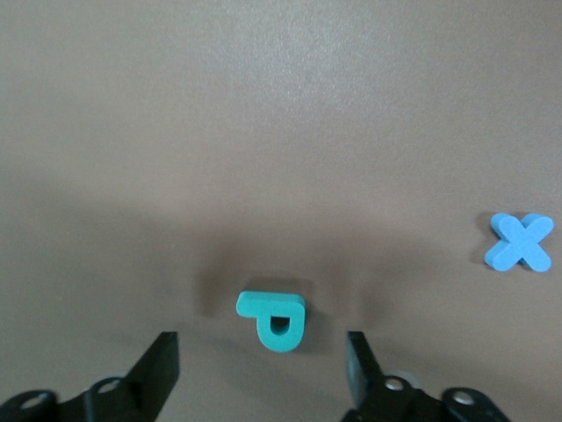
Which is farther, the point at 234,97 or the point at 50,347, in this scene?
the point at 50,347

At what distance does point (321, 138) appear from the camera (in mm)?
146

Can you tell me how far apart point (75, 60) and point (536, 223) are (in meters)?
0.21

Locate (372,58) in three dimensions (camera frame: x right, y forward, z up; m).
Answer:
(0.037, 0.139, 0.064)

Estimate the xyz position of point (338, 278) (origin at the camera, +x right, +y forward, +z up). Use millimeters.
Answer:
(25, 156, -29)

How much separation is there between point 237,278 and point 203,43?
10.3 cm

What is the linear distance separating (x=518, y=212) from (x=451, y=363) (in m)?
0.08

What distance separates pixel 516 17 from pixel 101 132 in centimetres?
17.9

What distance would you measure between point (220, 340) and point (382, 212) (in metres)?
0.10

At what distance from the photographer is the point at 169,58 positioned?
143 millimetres

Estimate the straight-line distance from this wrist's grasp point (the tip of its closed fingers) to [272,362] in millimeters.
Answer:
11

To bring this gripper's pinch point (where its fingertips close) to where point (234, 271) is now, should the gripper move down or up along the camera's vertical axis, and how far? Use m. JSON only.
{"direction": "up", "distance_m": 0.036}

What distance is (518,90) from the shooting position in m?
0.14

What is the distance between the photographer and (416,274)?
0.15 meters

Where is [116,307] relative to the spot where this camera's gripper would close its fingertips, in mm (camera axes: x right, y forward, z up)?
(-71, 0, 17)

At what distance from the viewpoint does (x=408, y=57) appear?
5.43 inches

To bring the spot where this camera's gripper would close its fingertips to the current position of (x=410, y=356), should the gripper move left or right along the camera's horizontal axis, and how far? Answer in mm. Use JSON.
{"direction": "right", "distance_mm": 71}

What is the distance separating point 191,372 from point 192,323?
1.03 inches

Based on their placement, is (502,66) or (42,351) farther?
(42,351)

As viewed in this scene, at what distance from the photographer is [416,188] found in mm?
147

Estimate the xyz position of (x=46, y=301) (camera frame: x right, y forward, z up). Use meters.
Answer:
(-0.117, 0.166, -0.043)

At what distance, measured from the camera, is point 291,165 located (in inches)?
5.84

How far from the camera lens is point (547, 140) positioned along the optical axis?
141 millimetres

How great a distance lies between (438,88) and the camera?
0.14 m

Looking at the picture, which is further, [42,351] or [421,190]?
[42,351]
